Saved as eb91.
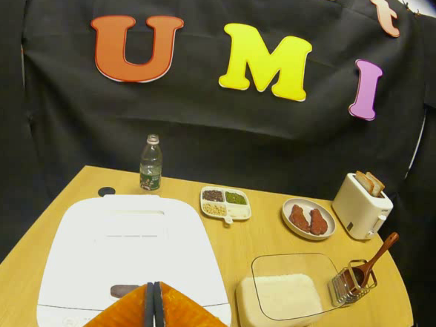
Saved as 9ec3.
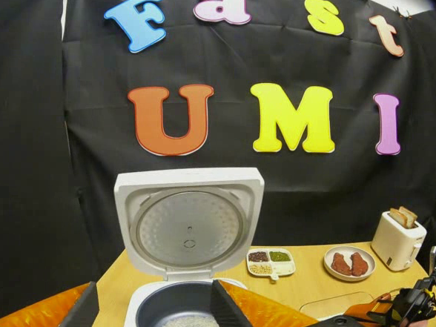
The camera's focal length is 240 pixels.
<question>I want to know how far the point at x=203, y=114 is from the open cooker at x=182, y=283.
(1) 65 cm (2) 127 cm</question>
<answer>(1)</answer>
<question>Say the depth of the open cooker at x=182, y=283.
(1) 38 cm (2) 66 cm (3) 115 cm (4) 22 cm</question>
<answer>(1)</answer>
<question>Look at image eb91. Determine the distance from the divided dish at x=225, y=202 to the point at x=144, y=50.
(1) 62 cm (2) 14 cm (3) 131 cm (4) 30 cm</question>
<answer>(1)</answer>
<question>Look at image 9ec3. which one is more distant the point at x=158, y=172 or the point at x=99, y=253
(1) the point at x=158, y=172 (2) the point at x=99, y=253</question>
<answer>(2)</answer>
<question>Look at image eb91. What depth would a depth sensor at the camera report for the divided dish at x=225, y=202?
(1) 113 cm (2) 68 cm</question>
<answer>(2)</answer>
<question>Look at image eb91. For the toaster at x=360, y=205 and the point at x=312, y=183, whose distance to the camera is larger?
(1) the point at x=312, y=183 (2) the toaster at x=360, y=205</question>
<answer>(1)</answer>
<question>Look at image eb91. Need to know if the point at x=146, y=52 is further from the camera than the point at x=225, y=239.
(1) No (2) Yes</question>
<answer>(2)</answer>
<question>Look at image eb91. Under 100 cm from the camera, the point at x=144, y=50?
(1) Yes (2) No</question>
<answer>(1)</answer>
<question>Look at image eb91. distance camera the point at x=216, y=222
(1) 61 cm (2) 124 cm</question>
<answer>(1)</answer>
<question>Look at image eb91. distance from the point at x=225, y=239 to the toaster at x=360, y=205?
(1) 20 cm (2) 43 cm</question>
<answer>(2)</answer>
